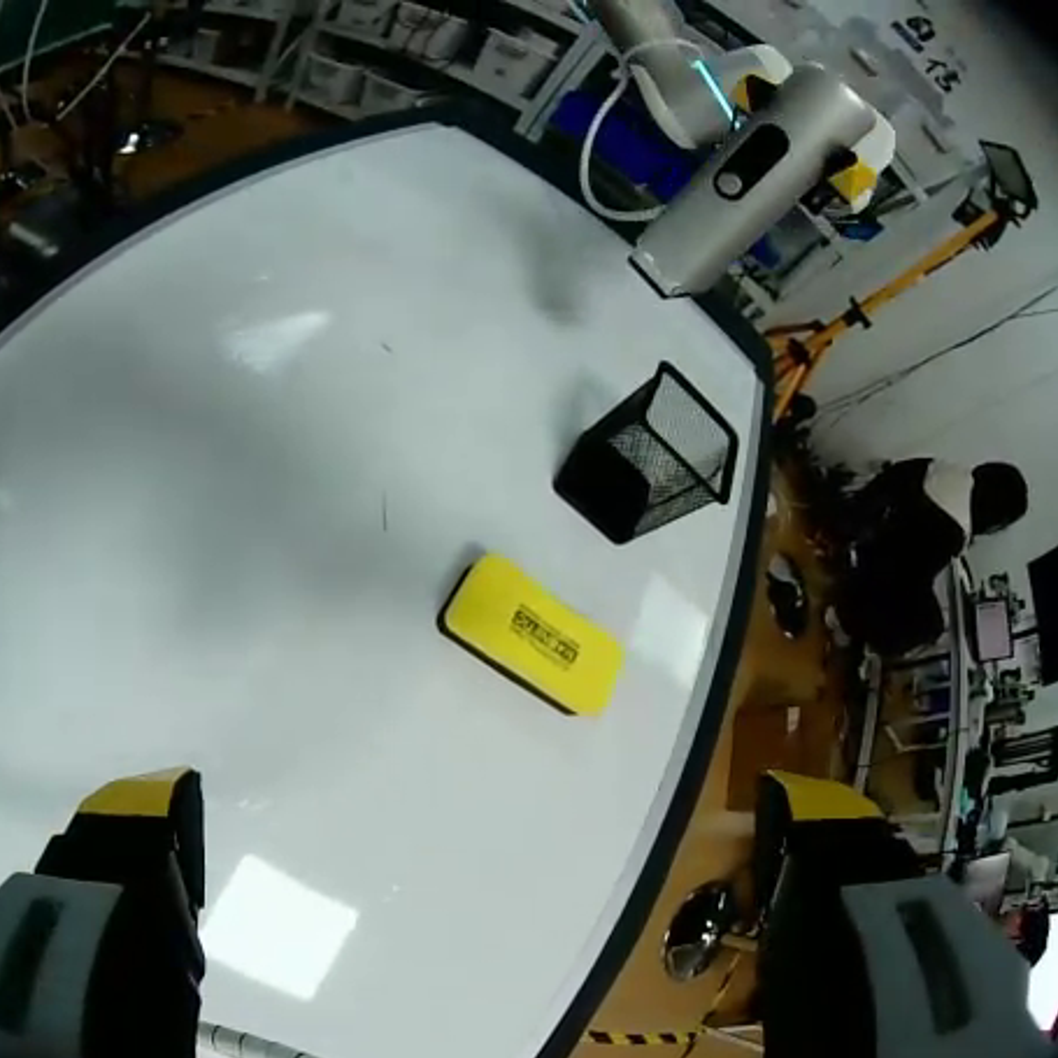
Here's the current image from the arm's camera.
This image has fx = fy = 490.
How wide do my fingers need to spread to hold the yellow eraser? (Unit: centimeters)
=> 5.3 cm
Could you estimate how far the yellow eraser is from the camera? (Unit: centimeters)
=> 26.7 cm
